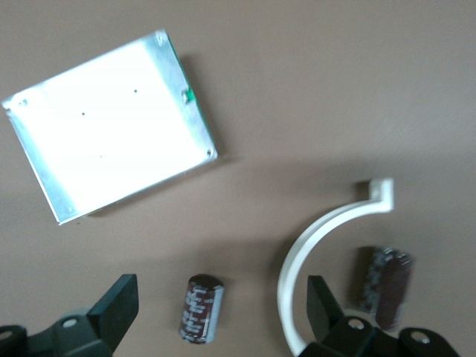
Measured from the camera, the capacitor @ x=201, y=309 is 228 mm away.
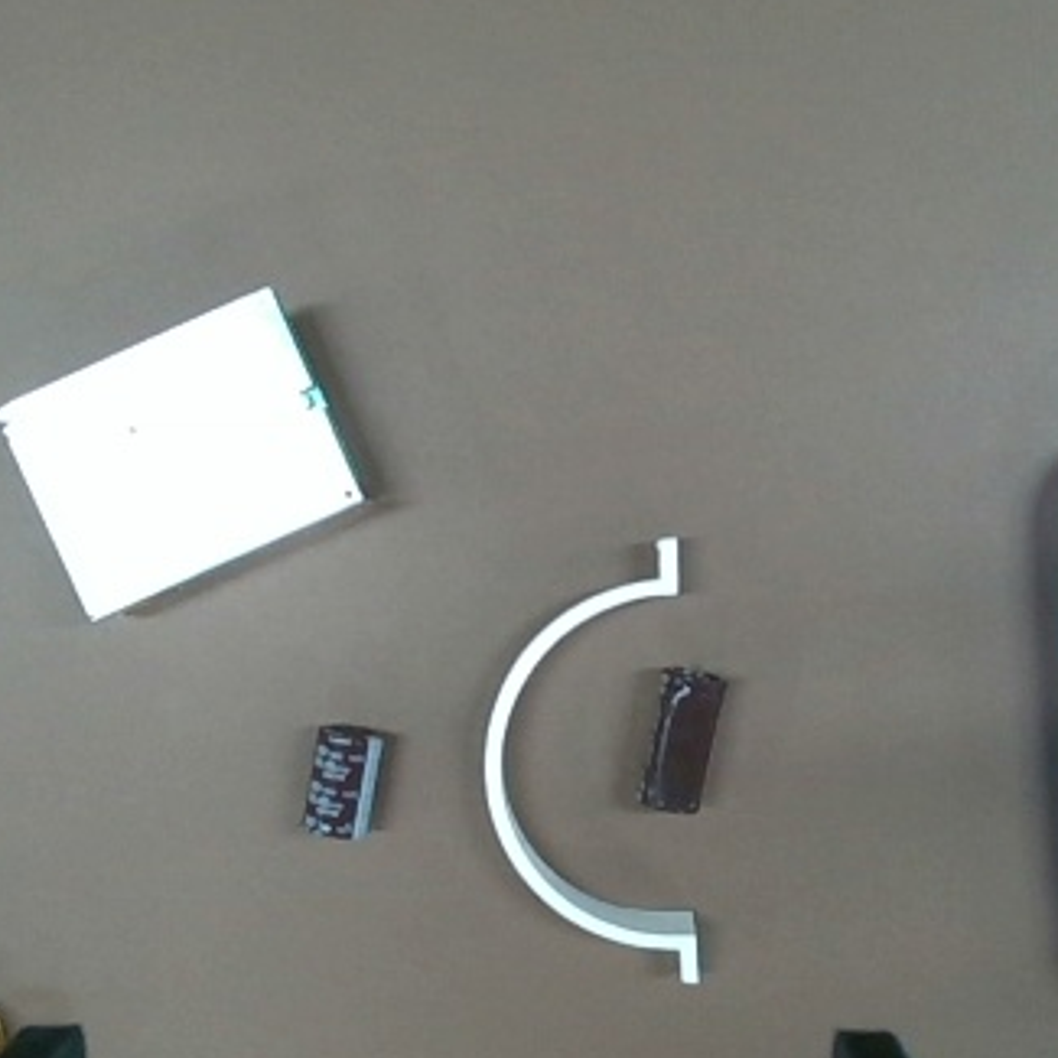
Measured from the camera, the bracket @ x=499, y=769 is 558 mm away.
